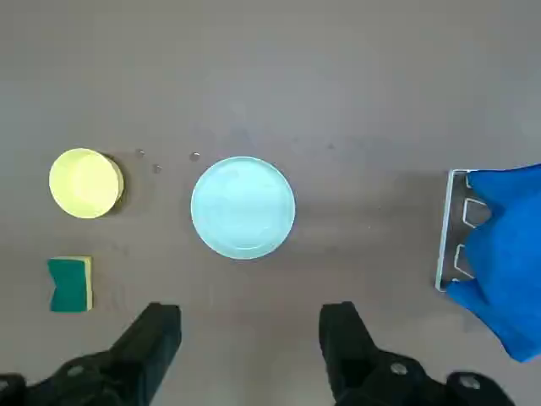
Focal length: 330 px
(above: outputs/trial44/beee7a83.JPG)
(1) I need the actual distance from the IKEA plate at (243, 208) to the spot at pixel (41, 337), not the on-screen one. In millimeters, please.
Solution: roughly 483 mm
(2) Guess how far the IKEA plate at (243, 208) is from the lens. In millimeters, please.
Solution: roughly 593 mm
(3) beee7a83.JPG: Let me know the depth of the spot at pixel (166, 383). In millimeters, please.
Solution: roughly 657 mm
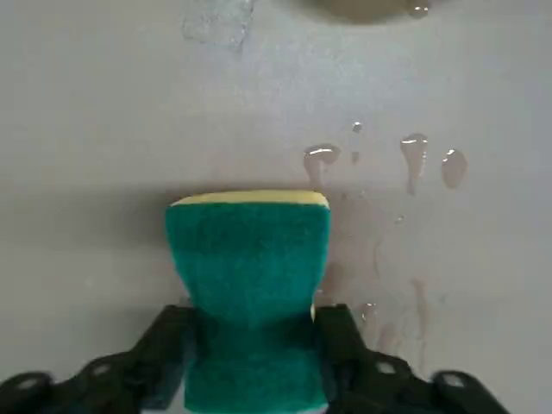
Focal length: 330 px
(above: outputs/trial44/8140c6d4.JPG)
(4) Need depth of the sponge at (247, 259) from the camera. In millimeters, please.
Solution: roughly 134 mm
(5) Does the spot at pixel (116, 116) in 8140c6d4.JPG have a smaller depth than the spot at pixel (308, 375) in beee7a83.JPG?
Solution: yes
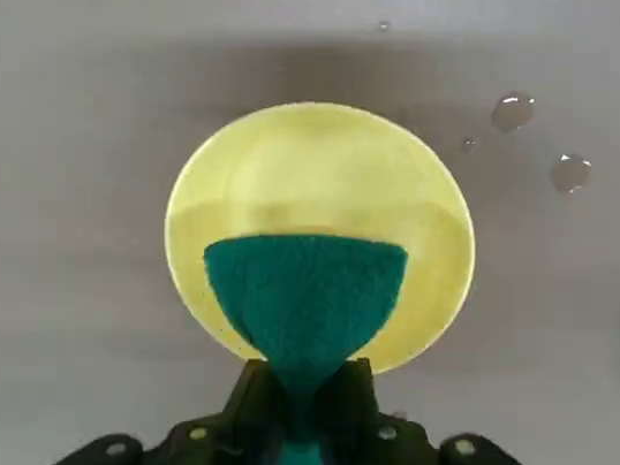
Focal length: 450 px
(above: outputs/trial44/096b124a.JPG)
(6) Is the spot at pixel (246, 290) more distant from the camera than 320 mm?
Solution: no
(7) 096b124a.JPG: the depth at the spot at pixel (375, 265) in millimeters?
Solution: roughly 132 mm
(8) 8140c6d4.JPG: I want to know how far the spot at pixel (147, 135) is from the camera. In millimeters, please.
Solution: roughly 157 mm
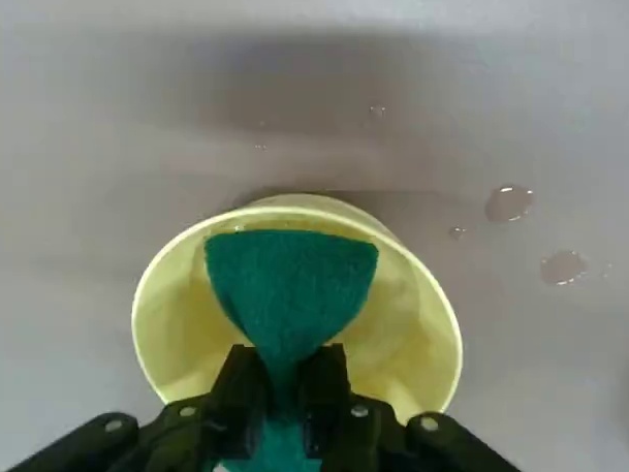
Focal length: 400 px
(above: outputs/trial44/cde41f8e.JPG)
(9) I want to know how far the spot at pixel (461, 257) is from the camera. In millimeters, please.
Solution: roughly 170 mm
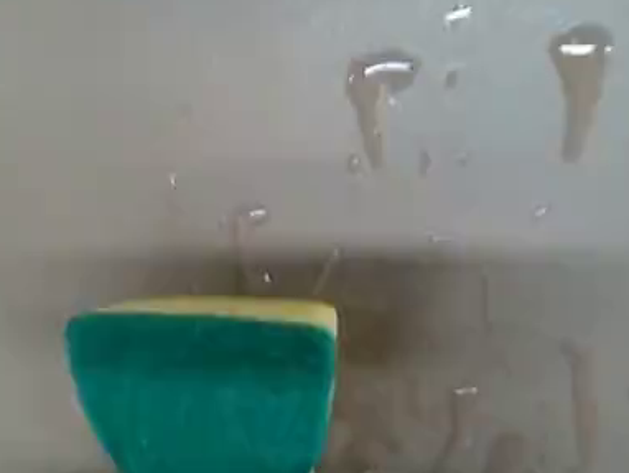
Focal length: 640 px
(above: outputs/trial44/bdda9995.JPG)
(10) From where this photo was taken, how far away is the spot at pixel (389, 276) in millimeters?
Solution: roughly 164 mm
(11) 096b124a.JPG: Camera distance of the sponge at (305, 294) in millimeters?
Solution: roughly 130 mm
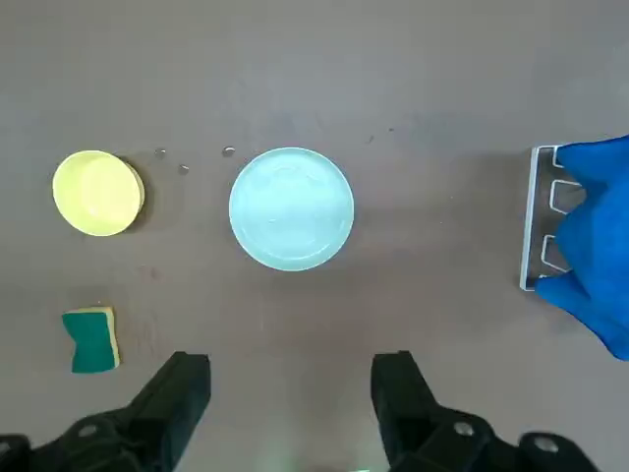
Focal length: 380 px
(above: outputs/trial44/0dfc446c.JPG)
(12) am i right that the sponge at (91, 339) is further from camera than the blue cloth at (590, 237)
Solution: yes
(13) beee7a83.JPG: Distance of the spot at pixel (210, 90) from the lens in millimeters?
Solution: roughly 565 mm
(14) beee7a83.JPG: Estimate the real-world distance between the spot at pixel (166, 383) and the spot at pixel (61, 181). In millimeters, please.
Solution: roughly 439 mm
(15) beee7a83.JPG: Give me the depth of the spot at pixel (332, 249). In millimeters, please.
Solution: roughly 607 mm
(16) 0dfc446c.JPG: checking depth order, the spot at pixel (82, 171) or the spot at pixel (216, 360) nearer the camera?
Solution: the spot at pixel (82, 171)
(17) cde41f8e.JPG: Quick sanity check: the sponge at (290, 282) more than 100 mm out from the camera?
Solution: yes
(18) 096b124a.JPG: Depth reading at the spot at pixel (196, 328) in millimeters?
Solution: roughly 249 mm
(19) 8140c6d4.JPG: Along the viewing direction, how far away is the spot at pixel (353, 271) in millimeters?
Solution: roughly 170 mm
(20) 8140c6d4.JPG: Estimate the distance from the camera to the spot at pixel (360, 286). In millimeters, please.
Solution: roughly 171 mm
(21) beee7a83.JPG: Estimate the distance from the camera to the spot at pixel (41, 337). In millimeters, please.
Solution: roughly 645 mm
